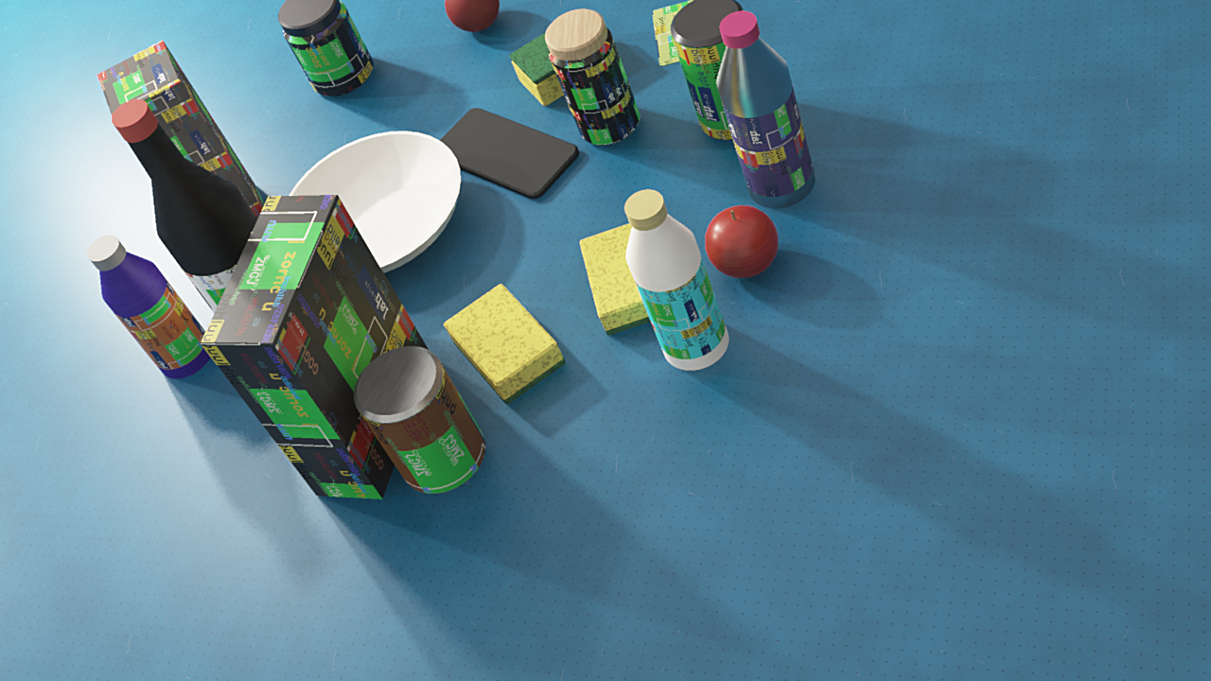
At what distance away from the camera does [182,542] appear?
4.373 ft

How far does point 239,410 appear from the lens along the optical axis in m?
1.410

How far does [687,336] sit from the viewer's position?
126.2cm

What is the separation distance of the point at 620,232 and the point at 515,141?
0.198 meters

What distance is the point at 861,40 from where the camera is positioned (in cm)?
148.5

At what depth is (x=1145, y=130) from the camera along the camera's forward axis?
1322mm

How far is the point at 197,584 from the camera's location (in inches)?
51.18

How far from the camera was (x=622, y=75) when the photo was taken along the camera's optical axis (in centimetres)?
144.6

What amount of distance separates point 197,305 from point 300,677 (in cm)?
44.4

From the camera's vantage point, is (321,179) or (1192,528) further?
(321,179)

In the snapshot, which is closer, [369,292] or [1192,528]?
[1192,528]

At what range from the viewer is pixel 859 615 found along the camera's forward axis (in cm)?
111.8

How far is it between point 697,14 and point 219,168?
1.545ft

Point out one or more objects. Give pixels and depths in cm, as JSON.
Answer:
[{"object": "bottle", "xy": [674, 285], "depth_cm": 121.5}]

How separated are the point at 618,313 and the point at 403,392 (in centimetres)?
20.7

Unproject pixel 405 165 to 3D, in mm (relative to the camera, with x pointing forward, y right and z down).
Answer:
(1530, -194, -169)

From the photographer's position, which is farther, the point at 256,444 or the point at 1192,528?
the point at 256,444

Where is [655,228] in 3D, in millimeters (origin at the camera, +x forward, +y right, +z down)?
(1187, 37, -84)
